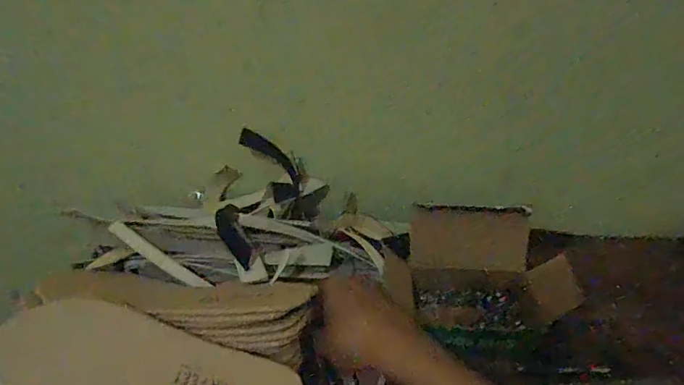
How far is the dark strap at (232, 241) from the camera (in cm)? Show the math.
Edge pixels: (223, 206), (246, 270)
Physical span ≈ 6.5 cm
Apparent span = √((246 − 223)² + (270 − 206)²) = 68 px
Focal length ≈ 450 px
Depth = focal length × physical span ÷ apparent span = 450 × 6.5 ÷ 68 = 43.0 cm
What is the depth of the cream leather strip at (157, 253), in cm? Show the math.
Edge pixels: (109, 224), (201, 287)
Physical span ≈ 10.6 cm
Apparent span = √((201 − 109)² + (287 − 224)²) = 112 px
Depth = focal length × physical span ÷ apparent span = 450 × 10.6 ÷ 112 = 42.6 cm
